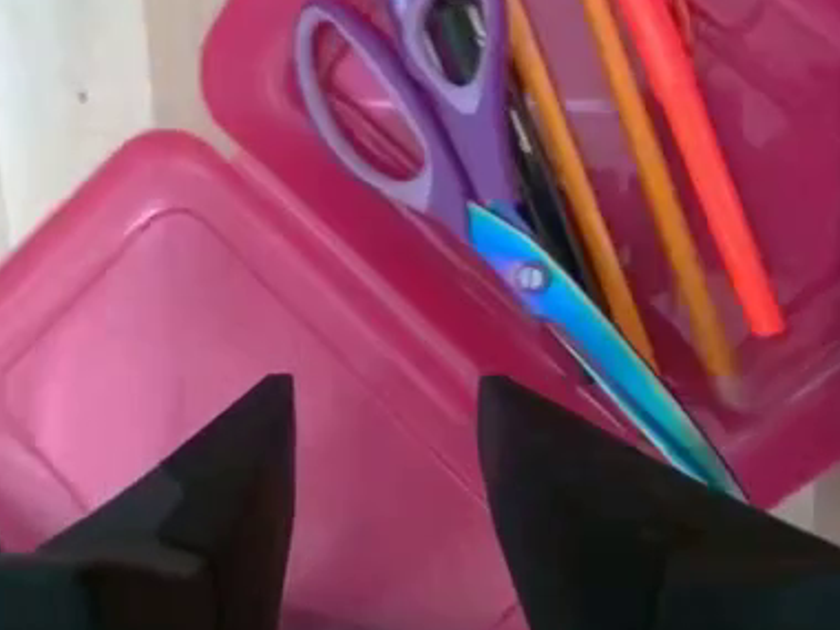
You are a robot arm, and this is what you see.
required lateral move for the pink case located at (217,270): left
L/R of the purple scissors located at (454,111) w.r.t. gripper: right
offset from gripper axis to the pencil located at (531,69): right: 0.052 metres and up: 0.043 metres
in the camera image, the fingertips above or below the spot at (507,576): above
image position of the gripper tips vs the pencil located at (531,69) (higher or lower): lower
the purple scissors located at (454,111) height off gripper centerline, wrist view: up: 0.030 metres
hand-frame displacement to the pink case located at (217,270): left: 0.048 metres, down: 0.026 metres and forward: 0.143 metres
